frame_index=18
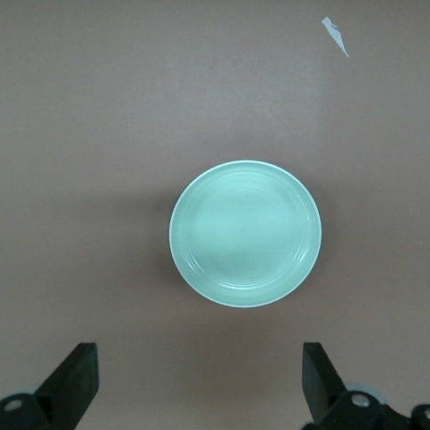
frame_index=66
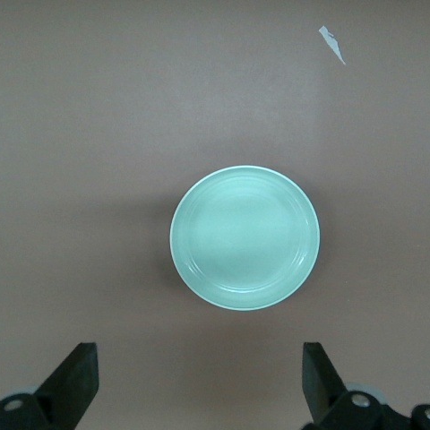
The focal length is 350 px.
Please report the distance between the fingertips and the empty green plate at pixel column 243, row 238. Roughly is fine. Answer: approximately 318 mm
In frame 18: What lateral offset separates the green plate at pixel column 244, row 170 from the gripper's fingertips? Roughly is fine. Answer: right: 38 mm
